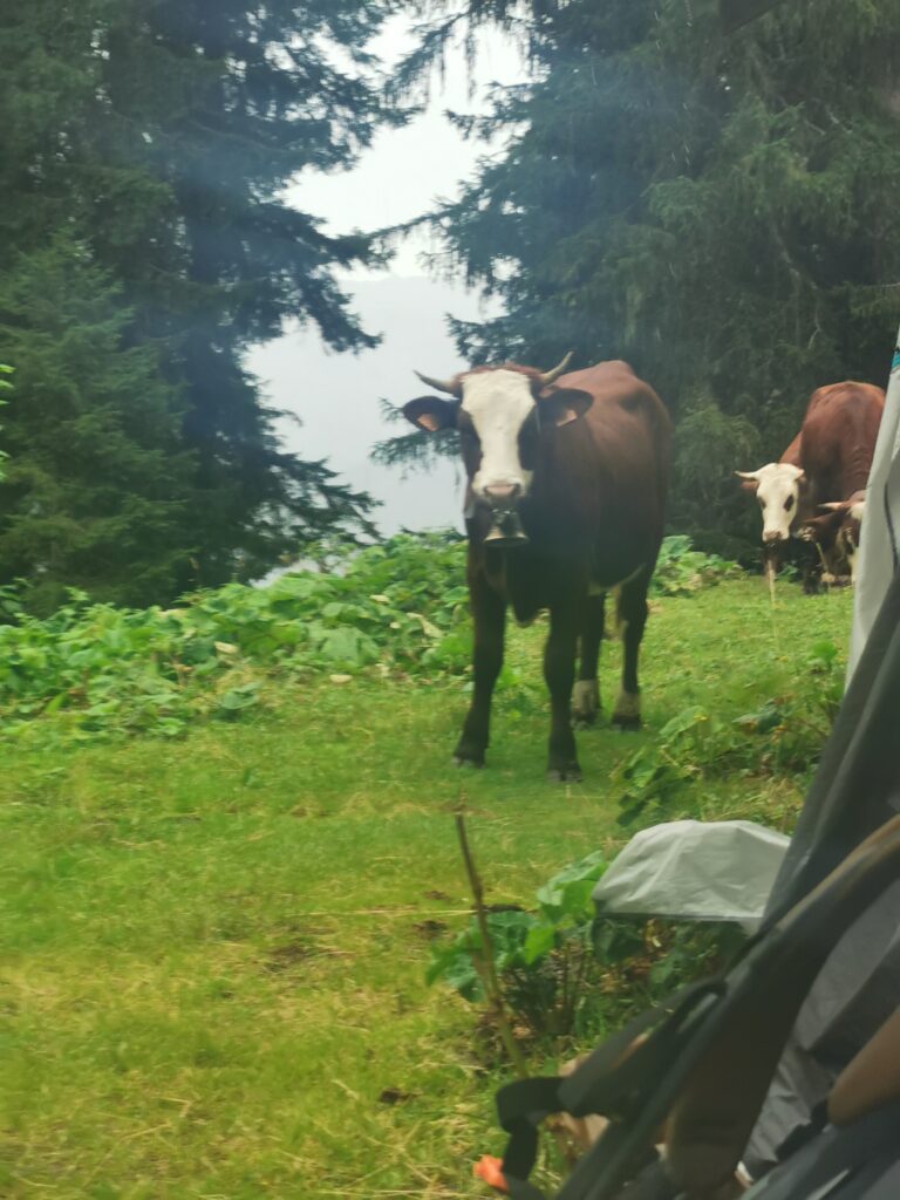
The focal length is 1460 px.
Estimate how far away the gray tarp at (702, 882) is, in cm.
262.1
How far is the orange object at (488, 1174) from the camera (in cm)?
211.5
